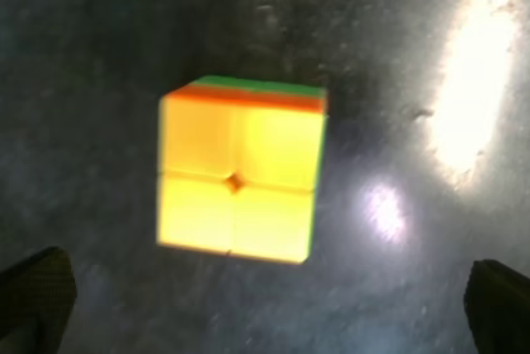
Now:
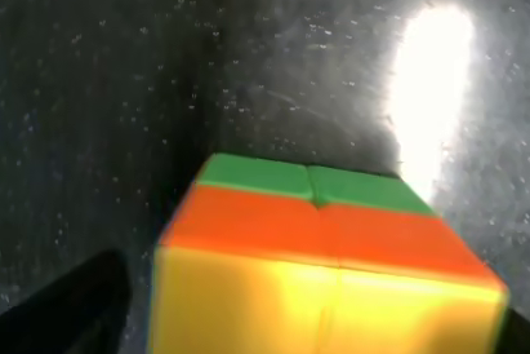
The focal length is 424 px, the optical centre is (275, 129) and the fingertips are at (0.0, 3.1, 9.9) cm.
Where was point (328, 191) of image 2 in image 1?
[265, 88]
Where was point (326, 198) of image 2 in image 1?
[261, 90]
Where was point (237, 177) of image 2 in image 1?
[217, 82]
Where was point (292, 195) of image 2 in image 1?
[244, 88]
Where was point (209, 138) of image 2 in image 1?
[202, 62]
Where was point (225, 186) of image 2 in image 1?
[207, 84]
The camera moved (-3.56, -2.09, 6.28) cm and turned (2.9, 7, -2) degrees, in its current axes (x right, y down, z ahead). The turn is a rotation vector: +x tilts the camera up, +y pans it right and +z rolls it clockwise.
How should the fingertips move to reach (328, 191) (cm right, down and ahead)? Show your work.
In image 1: (265, 88)
Lens distortion: small
Corrected for the turn = (265, 88) rotated by (-2.9, -7, 2) degrees = (214, 108)
Shift in x = 214 - 328 = -114 px
Pixels from centre = 214 - 275 = -61 px
Depth = (focal length · move right - pixels from centre · move ahead) / shift = (424 · (-3.56) - (-61) · 6.28) / (-114) = (-1509.44 - (-383.08)) / (-114) = -1126.36 / (-114) = 9.9 cm
Right of the camera = (x - centre x) · depth / focal length = (328 - 275) · 9.9 / 424 = 1.2 cm
Down from the camera = (y - centre y) · depth / focal length = (191 - 129) · 9.9 / 424 = 1.4 cm
From the fingertips = (right, down, depth) - fingertips = (1.2, 1.4, 9.9) - (0.0, 3.1, 9.9) = (1.2, -1.7, 0.0) cm
Would the fingertips close on that exact spot? maybe
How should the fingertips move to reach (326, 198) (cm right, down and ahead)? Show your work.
In image 1: (261, 90)
Lens distortion: small
Corrected for the turn = (261, 90) rotated by (-2.9, -7, 2) degrees = (210, 110)
Shift in x = 210 - 326 = -116 px
Pixels from centre = 210 - 275 = -65 px
Depth = (focal length · move right - pixels from centre · move ahead) / shift = (424 · (-3.56) - (-65) · 6.28) / (-116) = (-1509.44 - (-408.2)) / (-116) = -1101.24 / (-116) = 9.5 cm
Right of the camera = (x - centre x) · depth / focal length = (326 - 275) · 9.5 / 424 = 1.1 cm
Down from the camera = (y - centre y) · depth / focal length = (198 - 129) · 9.5 / 424 = 1.5 cm
From the fingertips = (right, down, depth) - fingertips = (1.1, 1.5, 9.5) - (0.0, 3.1, 9.9) = (1.1, -1.6, -0.4) cm
Would the fingertips close on that exact spot? maybe
